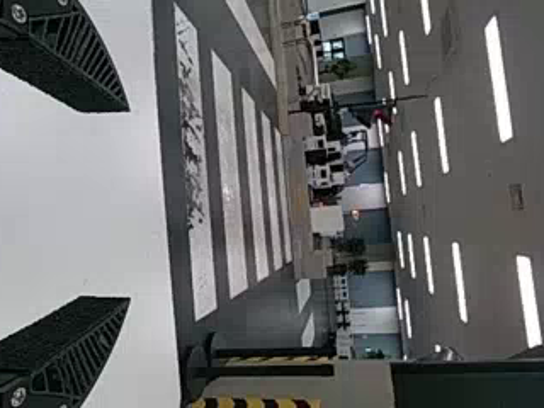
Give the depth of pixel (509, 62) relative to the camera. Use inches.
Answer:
141.7 in
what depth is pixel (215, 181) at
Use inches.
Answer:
121.5 in
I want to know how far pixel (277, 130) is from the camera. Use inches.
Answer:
250.4 in
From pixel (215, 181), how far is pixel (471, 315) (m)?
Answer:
4.571 m
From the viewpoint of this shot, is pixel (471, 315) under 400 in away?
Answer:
yep
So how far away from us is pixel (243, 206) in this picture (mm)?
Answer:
3847 mm
